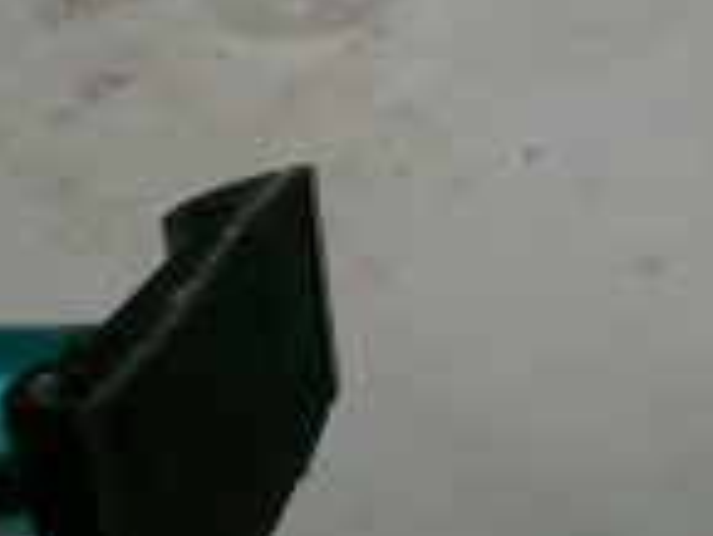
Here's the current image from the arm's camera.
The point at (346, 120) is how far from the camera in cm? about 19.2 centimetres
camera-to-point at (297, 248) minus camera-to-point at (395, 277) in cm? about -6.7 centimetres
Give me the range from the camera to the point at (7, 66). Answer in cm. about 22.2 centimetres
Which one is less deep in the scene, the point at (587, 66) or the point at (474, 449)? the point at (474, 449)
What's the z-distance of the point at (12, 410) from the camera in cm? about 7.1 centimetres
